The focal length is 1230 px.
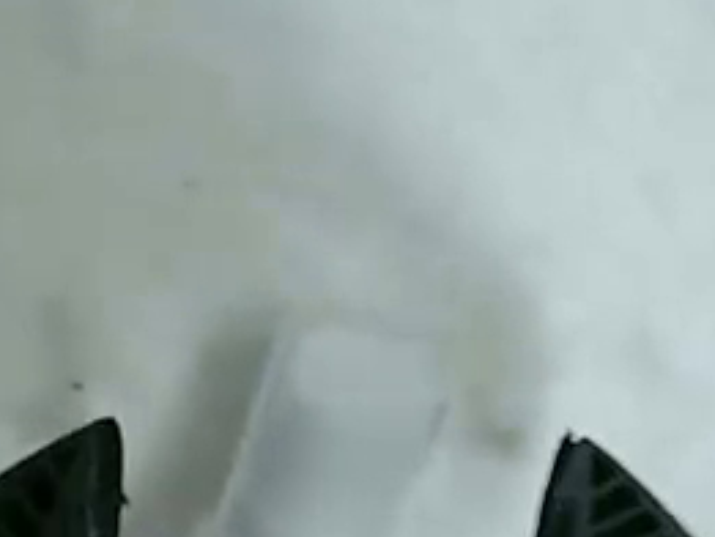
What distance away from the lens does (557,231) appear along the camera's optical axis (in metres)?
0.119

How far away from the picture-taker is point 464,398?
12.5 cm

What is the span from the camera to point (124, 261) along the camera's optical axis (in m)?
0.117

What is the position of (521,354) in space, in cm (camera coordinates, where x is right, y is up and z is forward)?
(1.6, -0.9, 12.4)

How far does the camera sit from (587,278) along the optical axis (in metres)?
0.121

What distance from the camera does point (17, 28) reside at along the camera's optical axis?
0.107m

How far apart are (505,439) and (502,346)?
11 millimetres

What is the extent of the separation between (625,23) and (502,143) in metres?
0.014

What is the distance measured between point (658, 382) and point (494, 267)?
21 millimetres

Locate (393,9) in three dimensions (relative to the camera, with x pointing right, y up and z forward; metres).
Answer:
(0.003, 0.022, 0.109)

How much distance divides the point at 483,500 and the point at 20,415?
0.049m

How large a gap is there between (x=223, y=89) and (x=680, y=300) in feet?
0.158

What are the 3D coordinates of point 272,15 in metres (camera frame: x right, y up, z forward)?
(-0.007, 0.022, 0.109)

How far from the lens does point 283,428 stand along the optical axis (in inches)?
4.85

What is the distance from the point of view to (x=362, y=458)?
0.125 meters

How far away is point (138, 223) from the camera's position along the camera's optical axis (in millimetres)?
115

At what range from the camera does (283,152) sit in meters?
0.113
